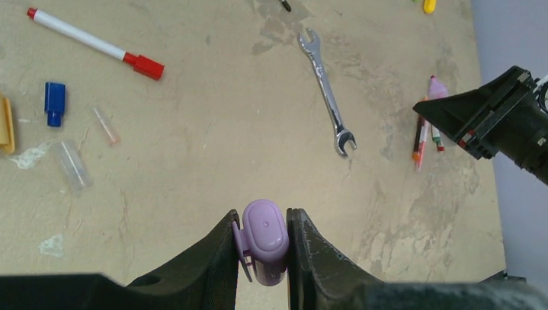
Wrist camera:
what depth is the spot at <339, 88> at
The spot at <339, 88> sits about 44.5 cm away.

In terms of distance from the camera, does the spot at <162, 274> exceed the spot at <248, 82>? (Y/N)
N

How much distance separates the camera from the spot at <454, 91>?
62.0 cm or so.

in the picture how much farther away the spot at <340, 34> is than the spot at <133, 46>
15.4 cm.

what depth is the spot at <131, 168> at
Looks like 29.0 cm.

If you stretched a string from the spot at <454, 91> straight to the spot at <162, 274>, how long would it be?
The distance is about 67.9 cm.

